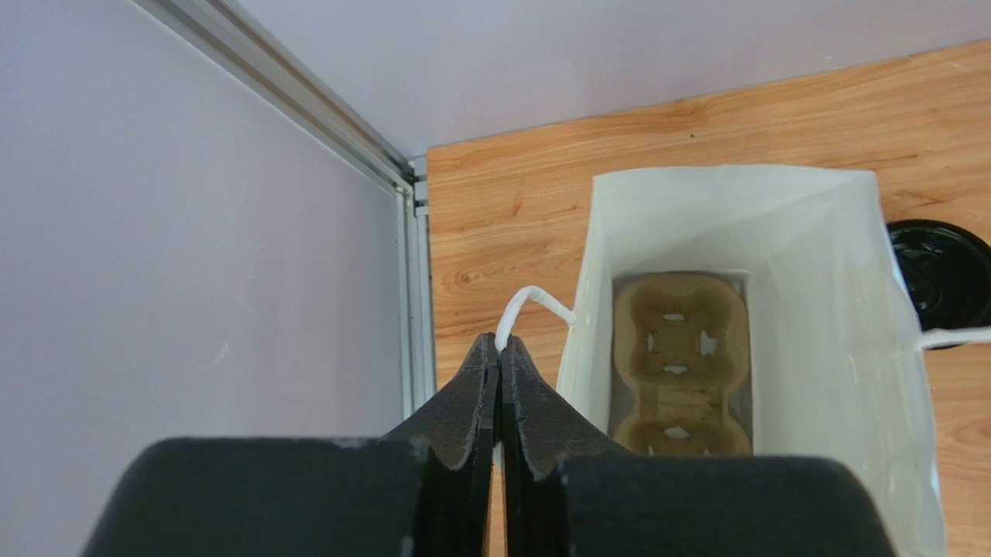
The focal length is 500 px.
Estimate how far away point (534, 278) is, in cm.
50.2
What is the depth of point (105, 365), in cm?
25.8
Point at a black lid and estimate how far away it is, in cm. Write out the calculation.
Pixel: (941, 254)
Edges: (938, 221), (944, 328)
Apparent span = sqrt((944 - 938)^2 + (328 - 221)^2) = 107 px
Actual span ≈ 7.4 cm
Depth = focal length * actual span / apparent span = 500 * 7.4 / 107 = 34.6 cm
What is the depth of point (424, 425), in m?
0.08
